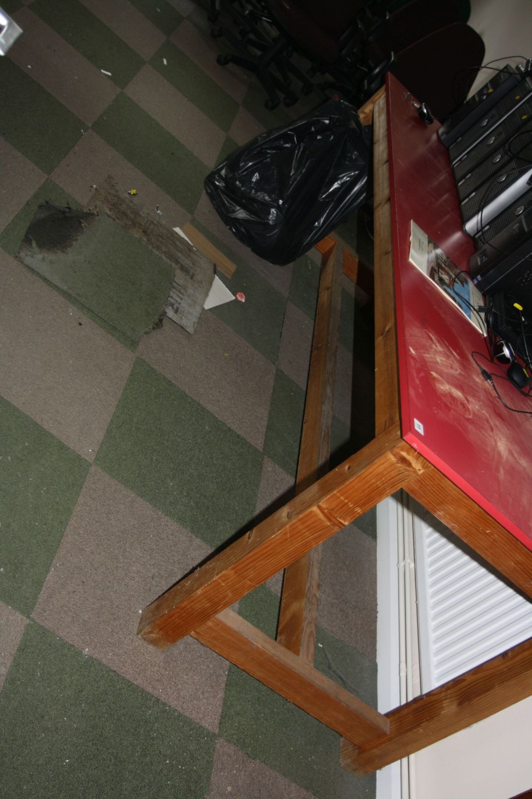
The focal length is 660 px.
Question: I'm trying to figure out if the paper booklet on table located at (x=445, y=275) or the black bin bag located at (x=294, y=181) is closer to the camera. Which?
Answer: The paper booklet on table

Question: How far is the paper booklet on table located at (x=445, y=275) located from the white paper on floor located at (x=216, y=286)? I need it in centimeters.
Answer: 80.5 centimeters

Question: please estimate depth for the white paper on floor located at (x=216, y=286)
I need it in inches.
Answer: 84.3 inches

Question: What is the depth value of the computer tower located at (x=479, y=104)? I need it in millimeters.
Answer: 2034 millimeters

